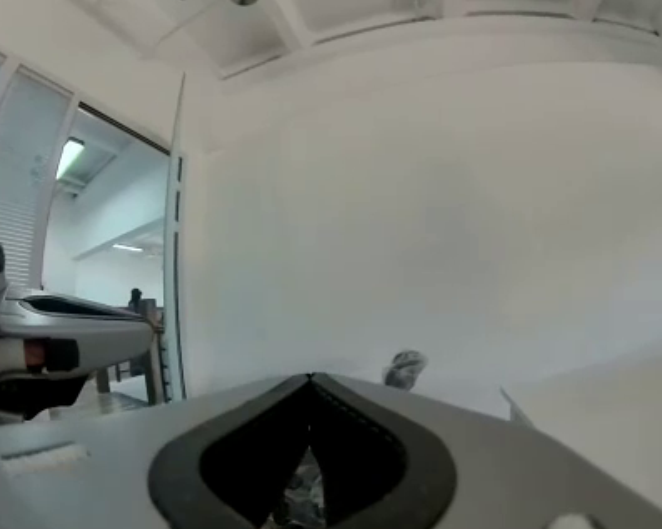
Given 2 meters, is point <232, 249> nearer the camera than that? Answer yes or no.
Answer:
yes
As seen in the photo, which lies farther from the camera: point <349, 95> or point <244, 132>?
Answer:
point <244, 132>
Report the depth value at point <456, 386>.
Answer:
approximately 1.21 meters
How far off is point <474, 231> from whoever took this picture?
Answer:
approximately 1.26 meters
